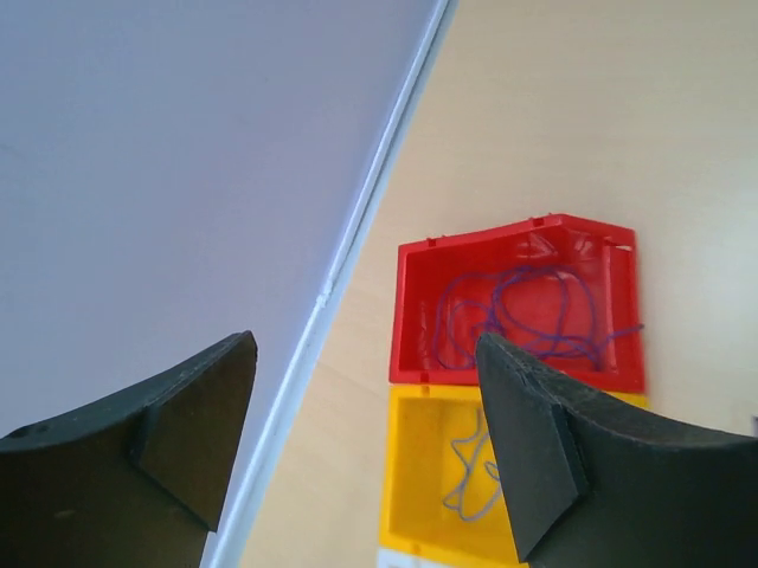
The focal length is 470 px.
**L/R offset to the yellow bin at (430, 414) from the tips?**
right: 4.7 centimeters

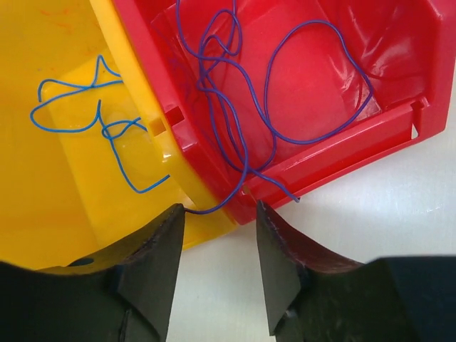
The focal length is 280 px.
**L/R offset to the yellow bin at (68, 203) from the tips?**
left: 11.2 centimeters

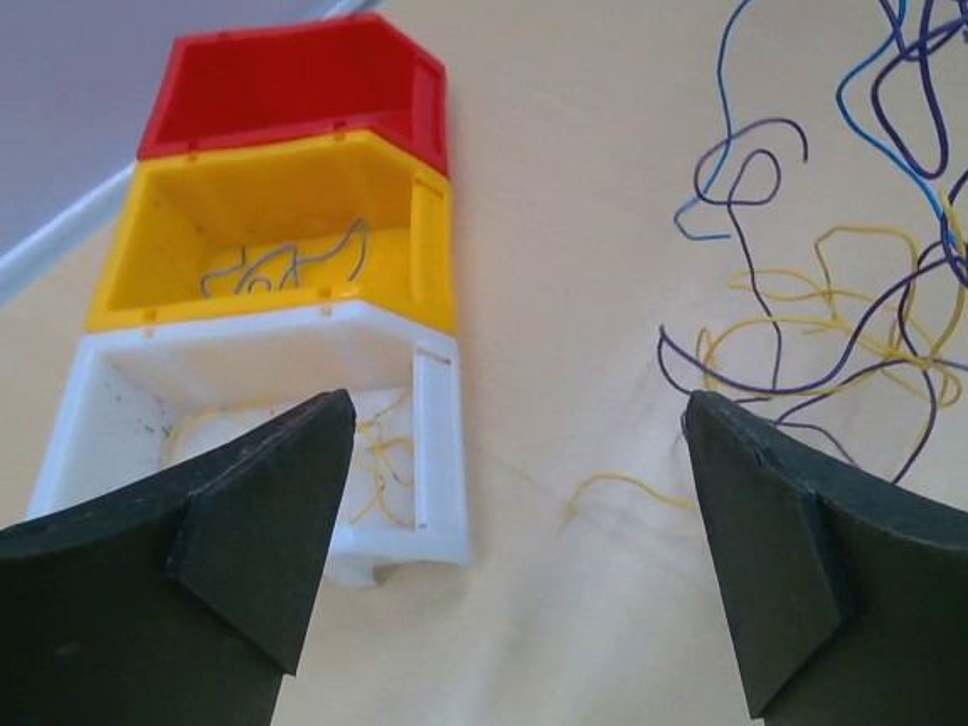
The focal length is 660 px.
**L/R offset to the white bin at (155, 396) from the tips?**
left: 20.6 centimeters

